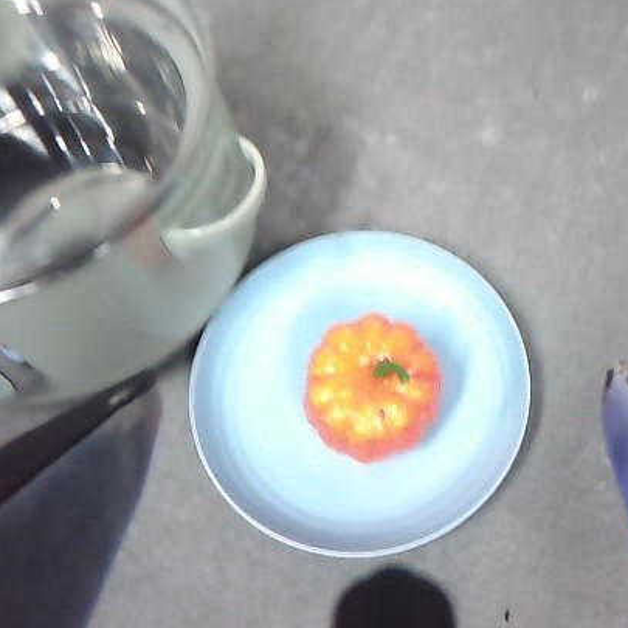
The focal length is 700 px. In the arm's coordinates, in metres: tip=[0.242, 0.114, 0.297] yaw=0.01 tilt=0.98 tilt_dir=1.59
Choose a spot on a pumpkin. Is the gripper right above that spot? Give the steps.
Pumpkin: at (372, 388)
Going straight down, the gripper lands at: (383, 615)
Offset right in the picture: about -0.006 m
Offset up in the picture: about 0.099 m
Picture right, in the arm's axes = (cos(yaw), sin(yaw)) = (cos(0.01), sin(0.01)) = (1.000, 0.010)
Picture up, in the arm's axes = (-sin(yaw), cos(yaw)) = (-0.010, 1.000)
Move = offset right * picture right + offset up * picture up = -0.006 * (1.000, 0.010) + 0.099 * (-0.010, 1.000) = (-0.007, 0.099) m
Goal = tip + move = (0.242, 0.114) + (-0.007, 0.099) = (0.235, 0.213) m
Length of the move = sqrt((-0.007)^2 + 0.099^2) = 0.099 m
Lined up (within 0.02 m)? 0.099 >= 0.02, so no
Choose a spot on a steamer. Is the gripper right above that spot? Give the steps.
Steamer: at (107, 301)
Going straight down, the gripper lands at: (383, 615)
Offset right in the picture: about -0.139 m
Offset up in the picture: about 0.126 m
Picture right, in the arm's axes = (cos(yaw), sin(yaw)) = (cos(0.01), sin(0.01)) = (1.000, 0.010)
Picture up, in the arm's axes = (-sin(yaw), cos(yaw)) = (-0.010, 1.000)
Move = offset right * picture right + offset up * picture up = -0.139 * (1.000, 0.010) + 0.126 * (-0.010, 1.000) = (-0.140, 0.125) m
Goal = tip + move = (0.242, 0.114) + (-0.140, 0.125) = (0.102, 0.239) m
Length of the move = sqrt((-0.140)^2 + 0.125^2) = 0.188 m
Lined up (within 0.02 m)? 0.188 >= 0.02, so no
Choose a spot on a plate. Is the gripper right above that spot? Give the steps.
Plate: at (470, 349)
Going straight down, the gripper lands at: (383, 615)
Offset right in the picture: about 0.053 m
Offset up in the picture: about 0.146 m
Picture right, in the arm's axes = (cos(yaw), sin(yaw)) = (cos(0.01), sin(0.01)) = (1.000, 0.010)
Picture up, in the arm's axes = (-sin(yaw), cos(yaw)) = (-0.010, 1.000)
Move = offset right * picture right + offset up * picture up = 0.053 * (1.000, 0.010) + 0.146 * (-0.010, 1.000) = (0.052, 0.147) m
Goal = tip + move = (0.242, 0.114) + (0.052, 0.147) = (0.294, 0.261) m
Length of the move = sqrt(0.052^2 + 0.147^2) = 0.156 m
Lined up (within 0.02 m)? 0.156 >= 0.02, so no
